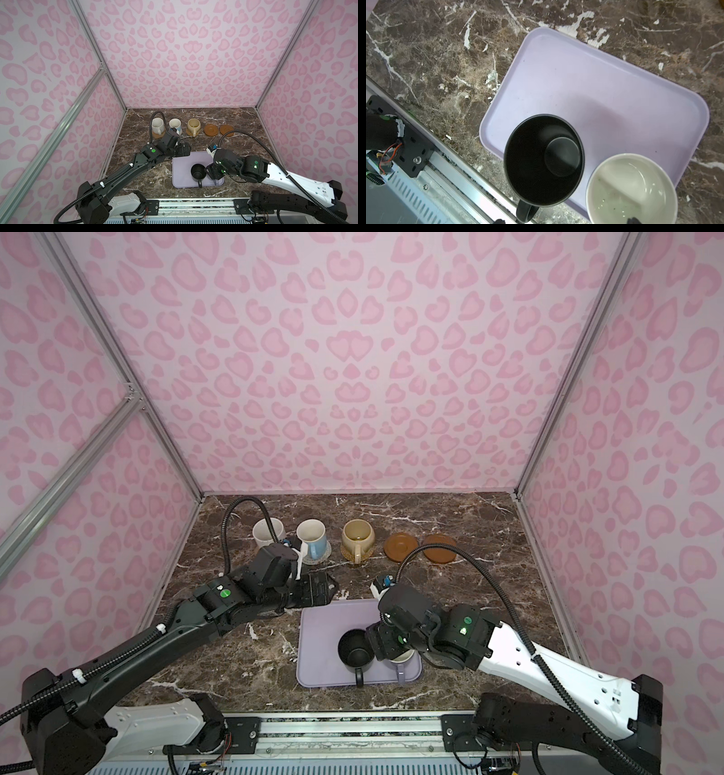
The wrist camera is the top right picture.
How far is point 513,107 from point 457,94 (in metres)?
0.127

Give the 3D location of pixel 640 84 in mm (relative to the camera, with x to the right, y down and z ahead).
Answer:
(147, -39, 255)

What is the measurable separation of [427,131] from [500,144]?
16.7cm

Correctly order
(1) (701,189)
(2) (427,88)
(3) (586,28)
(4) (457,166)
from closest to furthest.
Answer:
(1) (701,189) → (3) (586,28) → (4) (457,166) → (2) (427,88)

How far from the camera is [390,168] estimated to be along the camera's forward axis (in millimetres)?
375

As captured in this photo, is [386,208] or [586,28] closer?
[586,28]

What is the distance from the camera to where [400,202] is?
0.357m

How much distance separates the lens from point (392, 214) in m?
0.356

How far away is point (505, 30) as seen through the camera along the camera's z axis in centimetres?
35.8

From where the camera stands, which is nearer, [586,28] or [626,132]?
[626,132]

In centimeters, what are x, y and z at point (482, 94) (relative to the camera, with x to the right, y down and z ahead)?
(-11.4, -2.9, 34.8)

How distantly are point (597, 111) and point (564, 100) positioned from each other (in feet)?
0.185

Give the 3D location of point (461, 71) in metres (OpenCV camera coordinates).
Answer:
(-0.161, -0.074, 0.374)

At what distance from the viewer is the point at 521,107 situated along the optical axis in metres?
0.313

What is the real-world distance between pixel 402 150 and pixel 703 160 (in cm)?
51.4

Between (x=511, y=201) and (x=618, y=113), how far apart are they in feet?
0.727

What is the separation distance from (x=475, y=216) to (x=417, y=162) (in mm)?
149

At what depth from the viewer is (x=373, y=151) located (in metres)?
0.405

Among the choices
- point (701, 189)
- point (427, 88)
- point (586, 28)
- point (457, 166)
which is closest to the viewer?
point (701, 189)

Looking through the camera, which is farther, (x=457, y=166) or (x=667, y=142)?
(x=457, y=166)

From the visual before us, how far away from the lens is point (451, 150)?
348 millimetres

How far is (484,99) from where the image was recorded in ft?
1.128

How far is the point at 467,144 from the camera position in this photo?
1.107 ft
